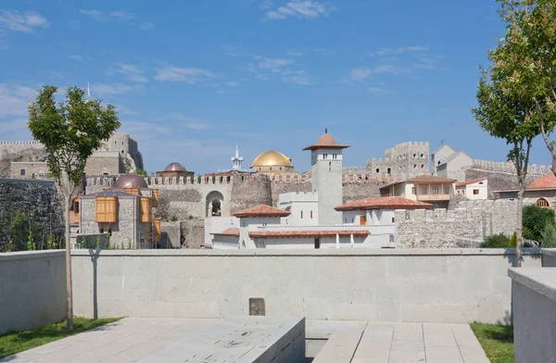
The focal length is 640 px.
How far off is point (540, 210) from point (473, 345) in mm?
22425

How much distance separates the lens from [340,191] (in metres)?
48.7

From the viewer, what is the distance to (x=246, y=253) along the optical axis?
31.4 ft

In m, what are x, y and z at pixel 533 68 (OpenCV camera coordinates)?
(2.93, -1.29, 7.32)

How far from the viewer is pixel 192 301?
31.7 ft

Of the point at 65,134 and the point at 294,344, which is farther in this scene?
the point at 65,134

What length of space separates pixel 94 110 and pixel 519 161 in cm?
637

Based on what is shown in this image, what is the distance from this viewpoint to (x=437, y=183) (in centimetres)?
4856

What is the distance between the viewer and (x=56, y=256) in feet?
31.8

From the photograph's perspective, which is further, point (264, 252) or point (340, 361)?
point (264, 252)

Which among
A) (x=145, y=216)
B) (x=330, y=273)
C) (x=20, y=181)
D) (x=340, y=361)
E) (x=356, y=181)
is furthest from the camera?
(x=356, y=181)

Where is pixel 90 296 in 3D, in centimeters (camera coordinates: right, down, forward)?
(-293, 180, 995)

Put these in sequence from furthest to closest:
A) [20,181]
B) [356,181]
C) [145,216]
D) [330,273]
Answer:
1. [356,181]
2. [145,216]
3. [20,181]
4. [330,273]

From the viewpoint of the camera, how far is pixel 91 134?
9.91 m

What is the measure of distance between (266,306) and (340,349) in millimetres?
2351

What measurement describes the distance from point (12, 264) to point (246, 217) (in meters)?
27.7

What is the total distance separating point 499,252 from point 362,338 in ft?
8.18

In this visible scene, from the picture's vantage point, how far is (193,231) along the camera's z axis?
169ft

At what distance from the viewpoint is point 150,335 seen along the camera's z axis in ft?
27.2

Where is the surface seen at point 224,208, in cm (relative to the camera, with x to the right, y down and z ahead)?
(-474, 243, 5669)

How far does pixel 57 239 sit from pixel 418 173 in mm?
49977

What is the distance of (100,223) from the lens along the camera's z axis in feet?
86.1

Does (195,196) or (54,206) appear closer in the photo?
(54,206)
